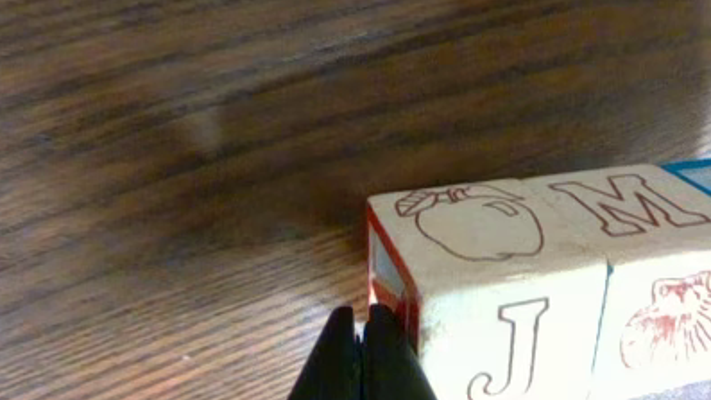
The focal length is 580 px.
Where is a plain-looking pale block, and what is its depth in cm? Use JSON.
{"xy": [679, 244], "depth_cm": 9.3}
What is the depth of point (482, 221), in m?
0.099
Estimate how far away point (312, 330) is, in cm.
11.1
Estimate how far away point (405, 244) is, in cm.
9.2
